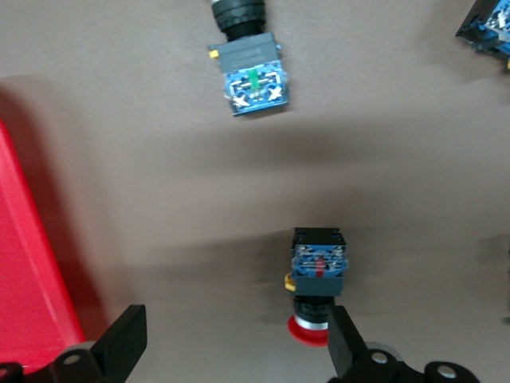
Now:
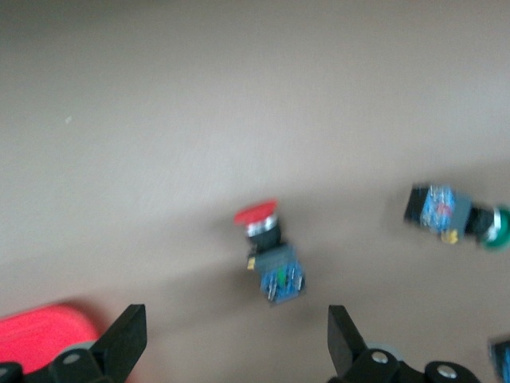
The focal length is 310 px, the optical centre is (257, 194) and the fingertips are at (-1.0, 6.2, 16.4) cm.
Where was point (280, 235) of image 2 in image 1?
[262, 18]
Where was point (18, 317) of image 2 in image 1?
out of view
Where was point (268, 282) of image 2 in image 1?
[235, 81]
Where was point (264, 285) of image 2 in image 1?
[229, 86]
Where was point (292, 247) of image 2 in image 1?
[273, 40]
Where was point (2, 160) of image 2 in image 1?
out of view
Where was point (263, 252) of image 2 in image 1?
[233, 39]
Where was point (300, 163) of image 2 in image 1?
out of view
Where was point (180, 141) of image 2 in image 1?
out of view
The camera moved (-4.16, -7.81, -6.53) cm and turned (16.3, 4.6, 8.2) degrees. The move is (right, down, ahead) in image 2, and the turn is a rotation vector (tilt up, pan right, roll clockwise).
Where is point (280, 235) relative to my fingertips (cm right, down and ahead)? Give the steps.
Same point in image 1: (262, 18)
Lens distortion: small
Corrected for the turn = (262, 18) rotated by (-16.3, -4.6, -8.2) degrees = (221, 123)
Parallax in y = 123 - 235 = -112 px
Pixels from centre = 123 - 194 = -71 px
Depth = (focal length * move down - pixels from centre * move ahead) / parallax = (310 * (-7.81) - (-71) * (-6.53)) / (-112) = (-2421.1 - 463.63) / (-112) = -2884.73 / (-112) = 25.8 cm
Right of the camera = (x - centre x) * depth / focal length = (280 - 257) * 25.8 / 310 = 1.9 cm
Down from the camera = (y - centre y) * depth / focal length = (235 - 194) * 25.8 / 310 = 3.4 cm
Offset = (right, down, depth) - fingertips = (1.9, 3.4, 25.8) - (-1.0, 6.2, 16.4) = (2.9, -2.8, 9.4) cm
Would the fingertips close on that exact spot? no
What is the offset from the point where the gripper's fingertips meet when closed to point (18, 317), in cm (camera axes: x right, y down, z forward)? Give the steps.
Same point in image 1: out of view, so can't triangulate
Estimated depth: about 24.2 cm
Right of the camera: about -18.9 cm
Down from the camera: about 9.6 cm
Offset = (right, down, depth) - fingertips = (-18.9, 9.6, 24.2) - (-1.0, 6.2, 16.4) = (-17.9, 3.4, 7.8) cm
Would the fingertips close on that exact spot? no
